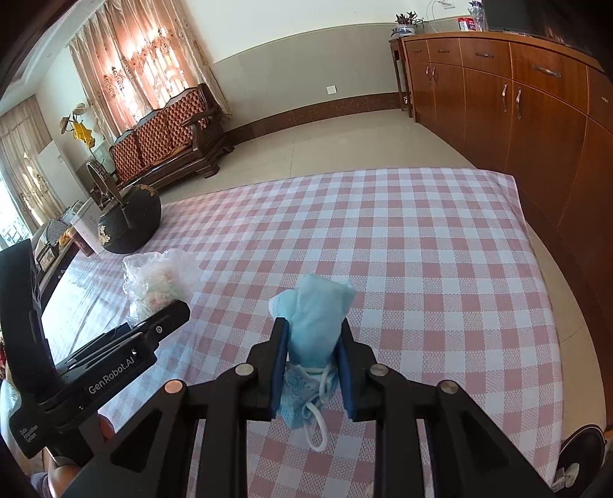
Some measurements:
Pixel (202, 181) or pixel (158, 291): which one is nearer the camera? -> pixel (158, 291)
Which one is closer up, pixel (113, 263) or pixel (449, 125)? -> pixel (113, 263)
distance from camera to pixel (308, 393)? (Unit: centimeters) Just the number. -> 9.6
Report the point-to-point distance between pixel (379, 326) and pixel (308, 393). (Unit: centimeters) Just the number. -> 7.3
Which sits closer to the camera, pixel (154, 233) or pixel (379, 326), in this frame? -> pixel (379, 326)
